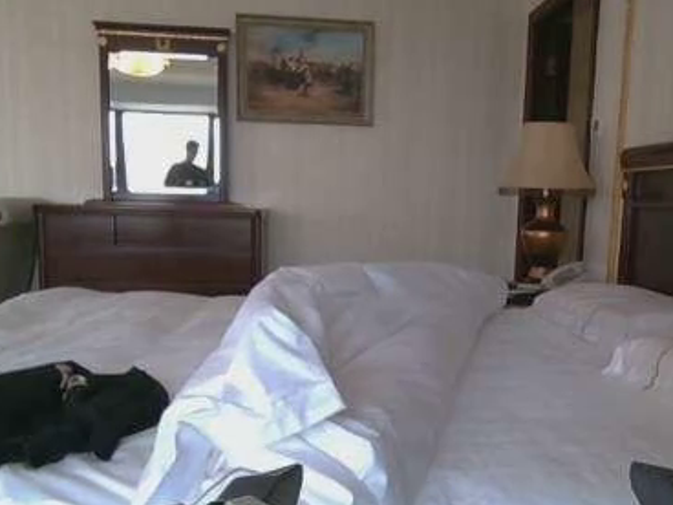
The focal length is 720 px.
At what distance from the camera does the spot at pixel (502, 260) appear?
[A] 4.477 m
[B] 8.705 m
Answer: [A] 4.477 m
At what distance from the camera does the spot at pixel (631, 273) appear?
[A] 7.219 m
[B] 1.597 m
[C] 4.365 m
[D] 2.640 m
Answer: [D] 2.640 m
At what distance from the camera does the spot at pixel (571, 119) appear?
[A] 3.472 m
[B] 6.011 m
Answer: [A] 3.472 m
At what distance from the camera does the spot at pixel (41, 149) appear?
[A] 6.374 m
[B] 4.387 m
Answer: [B] 4.387 m
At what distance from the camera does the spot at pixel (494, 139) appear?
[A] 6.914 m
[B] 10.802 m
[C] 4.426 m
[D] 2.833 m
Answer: [C] 4.426 m
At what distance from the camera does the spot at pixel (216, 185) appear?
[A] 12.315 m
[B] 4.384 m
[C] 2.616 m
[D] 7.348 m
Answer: [B] 4.384 m
